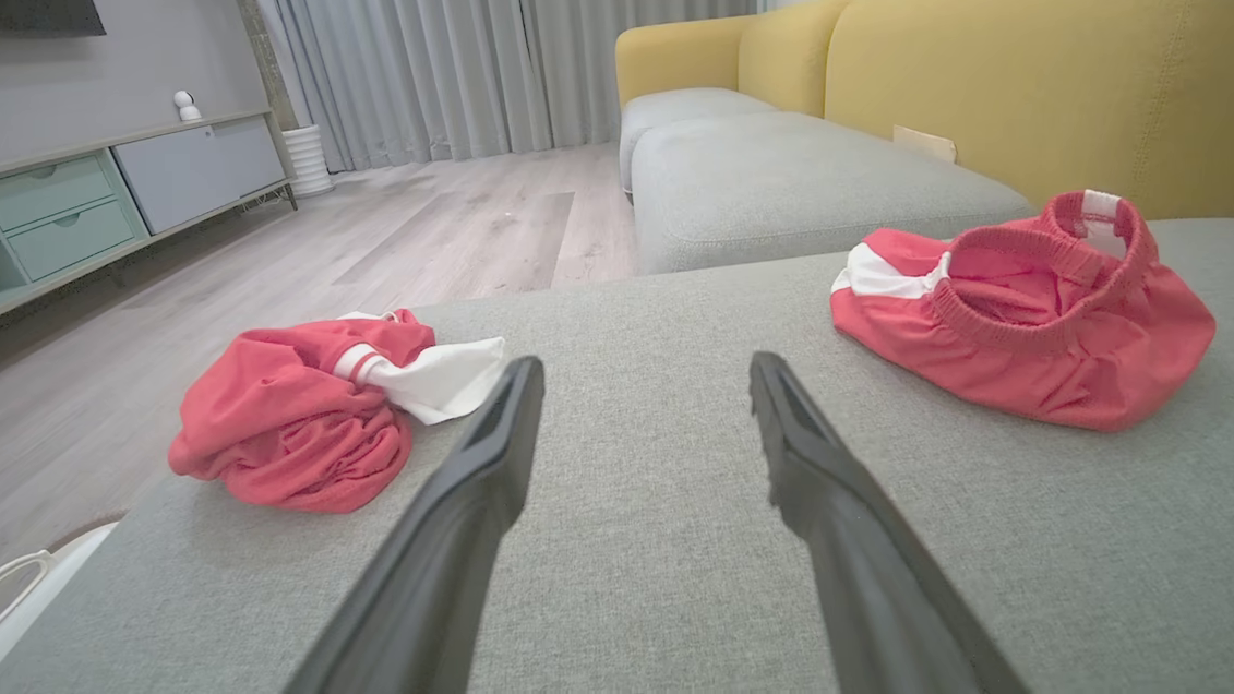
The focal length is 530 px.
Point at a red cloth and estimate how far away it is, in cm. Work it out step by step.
Location: (291, 433)
Endpoints: (277, 505), (318, 322)
Size in the image = √((318 − 277)² + (505 − 322)²) = 188 px
True size ≈ 10.3 cm
Depth = focal length × true size ÷ size in the image = 530 × 10.3 ÷ 188 = 29.0 cm
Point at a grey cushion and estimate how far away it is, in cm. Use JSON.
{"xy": [1136, 548], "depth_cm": 21.6}
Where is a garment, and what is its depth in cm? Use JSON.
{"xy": [1039, 315], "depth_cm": 26.9}
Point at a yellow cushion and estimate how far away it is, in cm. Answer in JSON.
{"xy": [1116, 64], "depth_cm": 64.8}
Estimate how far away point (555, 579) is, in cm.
23.3
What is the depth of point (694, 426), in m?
0.304
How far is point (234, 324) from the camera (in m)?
1.486
